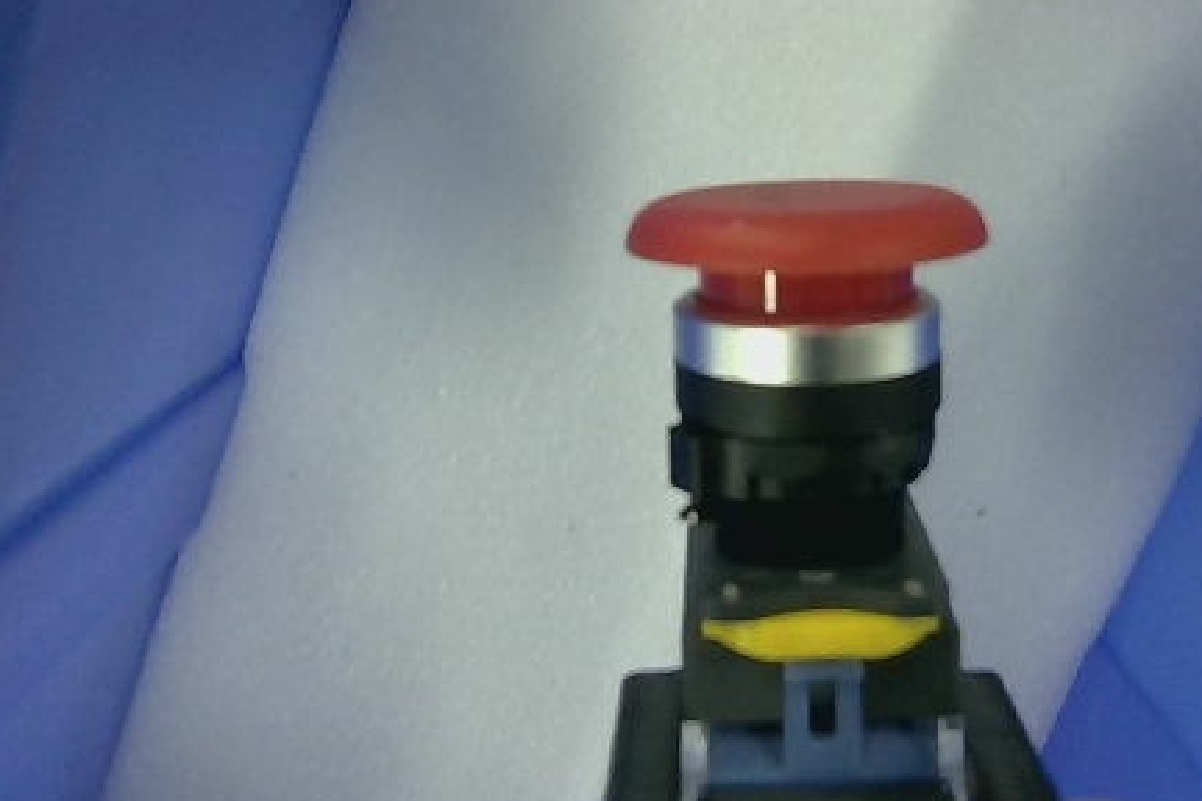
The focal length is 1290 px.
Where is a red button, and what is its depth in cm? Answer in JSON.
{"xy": [824, 254], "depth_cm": 13.4}
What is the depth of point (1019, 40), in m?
0.236
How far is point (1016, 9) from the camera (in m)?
0.235
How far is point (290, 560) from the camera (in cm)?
24.5
